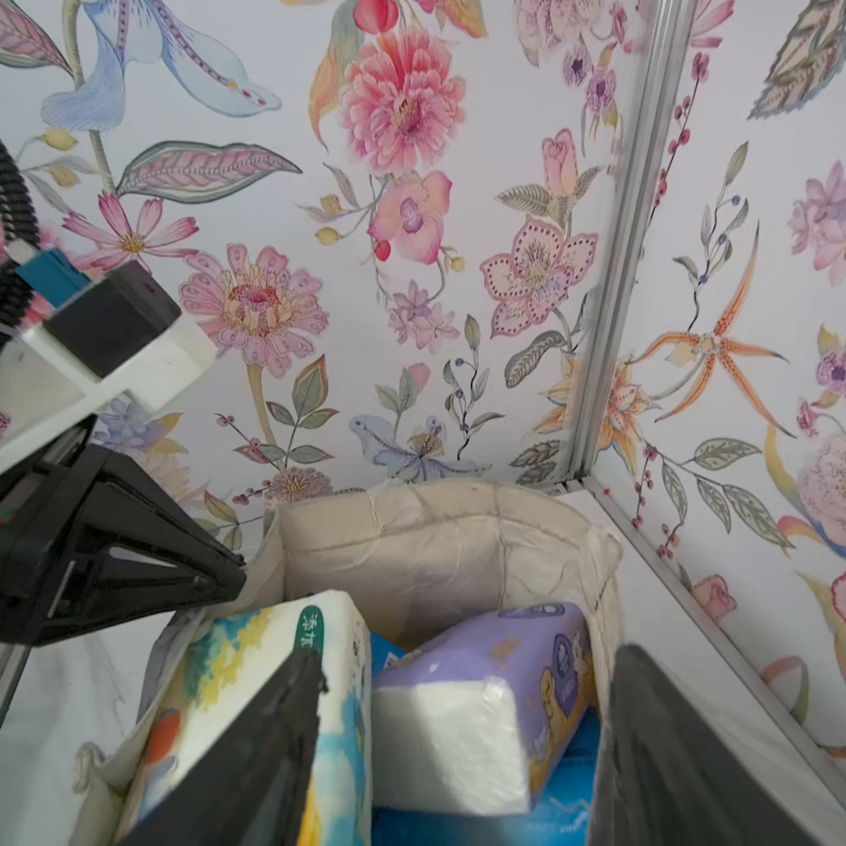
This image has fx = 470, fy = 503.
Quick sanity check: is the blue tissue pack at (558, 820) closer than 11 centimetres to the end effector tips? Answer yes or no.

no

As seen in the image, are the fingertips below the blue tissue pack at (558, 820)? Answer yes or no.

no

